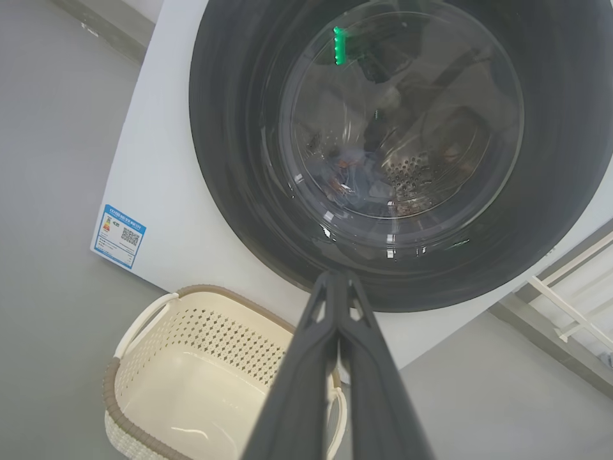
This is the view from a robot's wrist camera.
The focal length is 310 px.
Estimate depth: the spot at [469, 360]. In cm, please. It's roughly 93.4 centimeters from the lens.
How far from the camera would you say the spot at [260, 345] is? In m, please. Around 0.522 meters.
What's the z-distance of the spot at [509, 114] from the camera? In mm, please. 315 millimeters.
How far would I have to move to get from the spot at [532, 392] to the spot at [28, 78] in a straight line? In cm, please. ~172.8 centimeters
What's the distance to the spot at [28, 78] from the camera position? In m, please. The depth is 0.749 meters.
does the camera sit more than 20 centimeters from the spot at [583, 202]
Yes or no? Yes.
